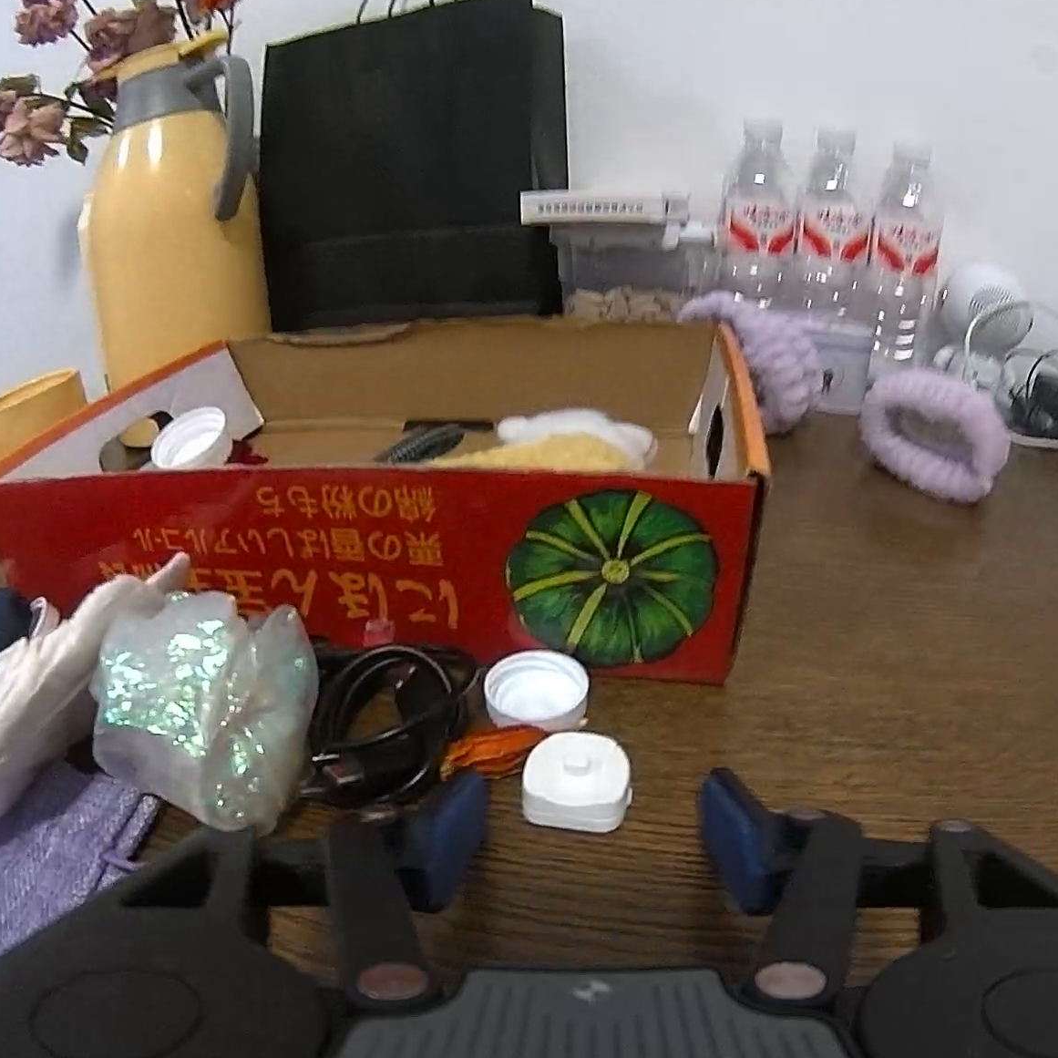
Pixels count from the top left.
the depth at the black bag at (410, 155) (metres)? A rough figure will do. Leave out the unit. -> 0.41
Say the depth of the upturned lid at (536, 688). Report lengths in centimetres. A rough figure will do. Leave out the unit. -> 19
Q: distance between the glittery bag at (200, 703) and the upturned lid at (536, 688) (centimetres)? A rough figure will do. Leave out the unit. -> 9
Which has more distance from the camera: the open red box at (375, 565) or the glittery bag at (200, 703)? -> open red box
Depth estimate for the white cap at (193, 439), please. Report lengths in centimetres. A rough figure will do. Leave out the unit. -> 27
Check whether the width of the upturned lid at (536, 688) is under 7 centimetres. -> Yes
